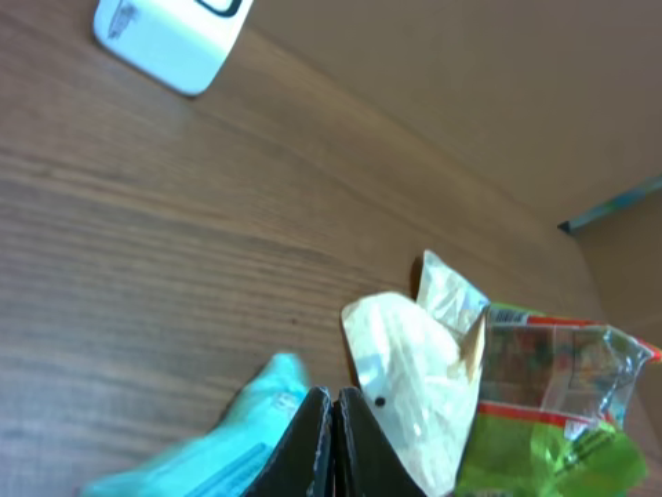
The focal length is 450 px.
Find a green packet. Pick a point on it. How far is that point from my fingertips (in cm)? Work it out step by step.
Where the fingertips would meet: pixel (331, 411), depth ~ 9.5 cm
Green packet: pixel (539, 453), depth ~ 29.5 cm
Ahead = object depth - fingertip depth = 29.5 - 9.5 = 20.0 cm
Right of the fingertips ~ 13.8 cm
Down from the fingertips ~ 10.2 cm
Total distance = sqrt(ahead**2 + right**2 + down**2) = sqrt(20.0**2 + 13.8**2 + 10.2**2) = 26.4 cm
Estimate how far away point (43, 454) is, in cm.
20.0
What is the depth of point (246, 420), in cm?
24.7
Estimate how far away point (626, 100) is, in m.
0.568
